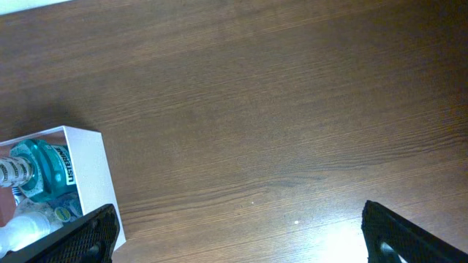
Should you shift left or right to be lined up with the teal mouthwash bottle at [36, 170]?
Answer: left
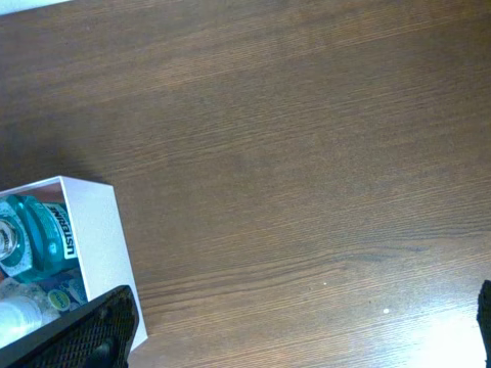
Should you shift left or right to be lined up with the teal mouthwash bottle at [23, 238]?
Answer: left
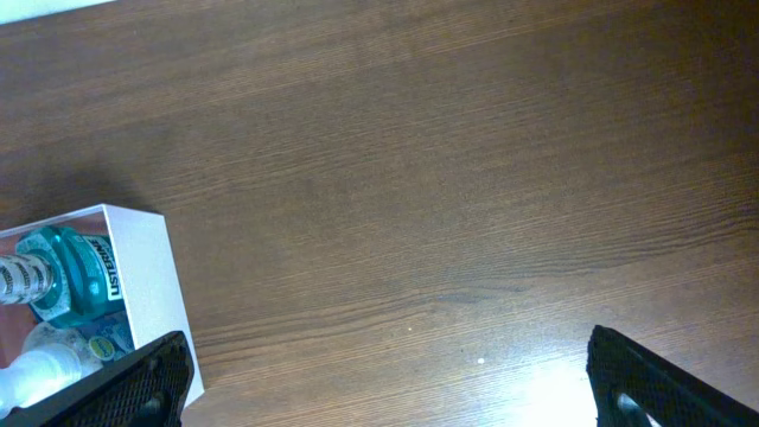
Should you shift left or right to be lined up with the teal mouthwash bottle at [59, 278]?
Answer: left
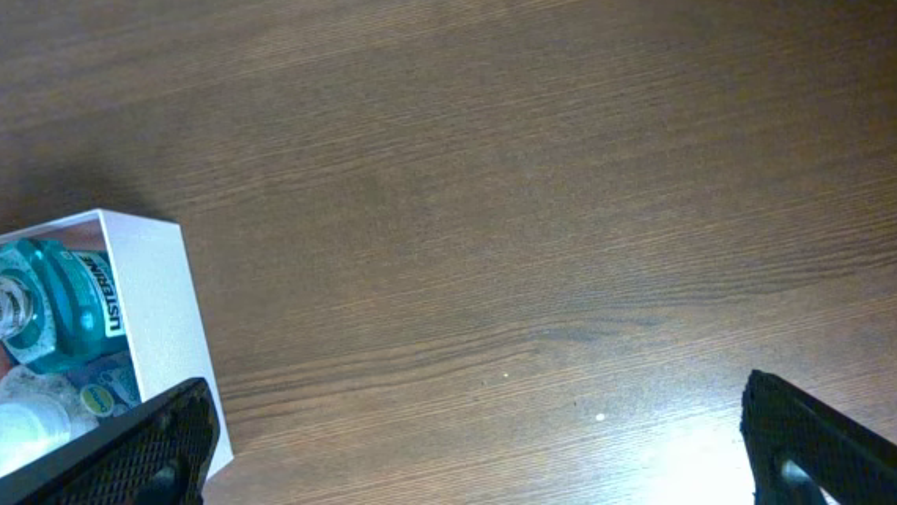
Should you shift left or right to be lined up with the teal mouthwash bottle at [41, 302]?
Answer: left
